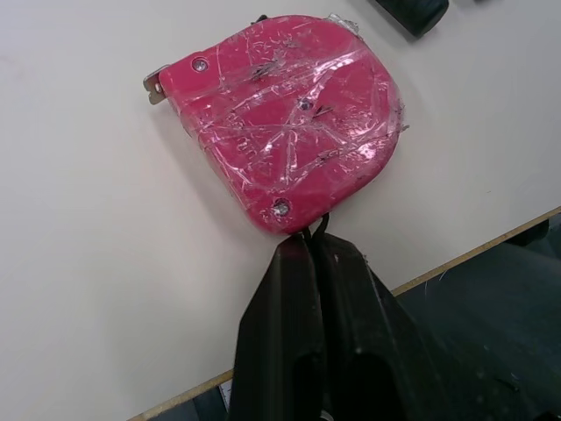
Give the depth of the tape measure at pixel (286, 118) relative to the camera. Answer: 3.6 inches
What's the depth of the surface at (273, 277) in this frame? Answer: 3.0 inches
What's the camera's distance to the surface at (401, 22)? Answer: 4.5 inches
How far away from the viewer does the surface at (229, 201) sit? Answer: 3.9 inches
What's the z-distance of the surface at (407, 269) from the camera? Answer: 4.0 inches
I want to know how far the surface at (194, 164) is from the camera. Answer: 4.0 inches
In this photo, does the surface at (189, 117) lie less than 2 inches from the point the shot was taken from? Return a boolean. Answer: False
The surface at (152, 395) — depth? Answer: 3.5 inches
